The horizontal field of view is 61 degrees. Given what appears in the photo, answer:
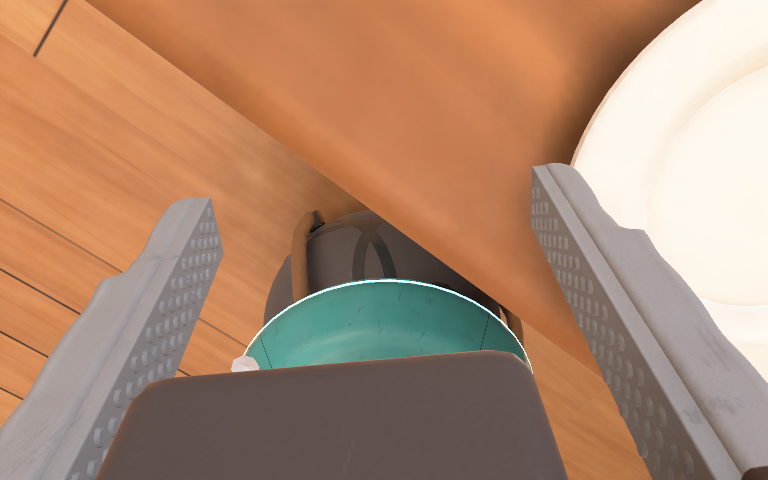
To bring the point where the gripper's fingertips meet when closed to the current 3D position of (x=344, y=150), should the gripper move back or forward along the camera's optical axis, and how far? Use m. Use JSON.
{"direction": "forward", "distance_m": 0.025}

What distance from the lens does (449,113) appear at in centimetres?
18.8

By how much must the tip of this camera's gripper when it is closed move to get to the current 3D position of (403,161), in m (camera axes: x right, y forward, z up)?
(0.009, 0.026, 0.016)

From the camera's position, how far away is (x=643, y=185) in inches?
7.50

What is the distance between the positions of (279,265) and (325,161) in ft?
2.982

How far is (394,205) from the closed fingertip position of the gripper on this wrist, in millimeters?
36

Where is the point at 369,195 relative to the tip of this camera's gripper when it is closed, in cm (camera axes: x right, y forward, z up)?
(-0.2, 3.5, 0.6)

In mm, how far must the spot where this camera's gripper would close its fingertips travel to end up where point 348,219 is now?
723

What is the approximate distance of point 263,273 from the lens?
3.599 ft

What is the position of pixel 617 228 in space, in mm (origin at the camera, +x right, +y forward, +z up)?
(46, 130, 2)

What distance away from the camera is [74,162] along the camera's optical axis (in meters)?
0.997

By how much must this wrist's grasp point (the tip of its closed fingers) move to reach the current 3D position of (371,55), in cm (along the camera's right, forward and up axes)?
(-0.1, 1.1, 4.3)

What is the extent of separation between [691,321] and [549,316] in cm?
12.4

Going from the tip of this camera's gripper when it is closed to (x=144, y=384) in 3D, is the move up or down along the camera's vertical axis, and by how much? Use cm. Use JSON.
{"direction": "down", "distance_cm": 3.3}

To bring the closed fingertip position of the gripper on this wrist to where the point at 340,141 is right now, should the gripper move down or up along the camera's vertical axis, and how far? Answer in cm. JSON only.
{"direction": "up", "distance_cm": 2.1}

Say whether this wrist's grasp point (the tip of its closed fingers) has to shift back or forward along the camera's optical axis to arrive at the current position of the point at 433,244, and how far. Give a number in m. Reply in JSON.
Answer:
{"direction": "forward", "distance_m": 0.045}

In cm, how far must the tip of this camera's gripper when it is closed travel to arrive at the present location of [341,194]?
86.7

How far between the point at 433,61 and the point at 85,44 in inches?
34.64

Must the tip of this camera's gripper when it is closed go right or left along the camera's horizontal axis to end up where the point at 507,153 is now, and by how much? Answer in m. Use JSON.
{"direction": "right", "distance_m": 0.040}

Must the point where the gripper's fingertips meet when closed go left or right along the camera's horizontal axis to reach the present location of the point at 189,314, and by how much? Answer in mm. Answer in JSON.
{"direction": "left", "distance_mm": 39}
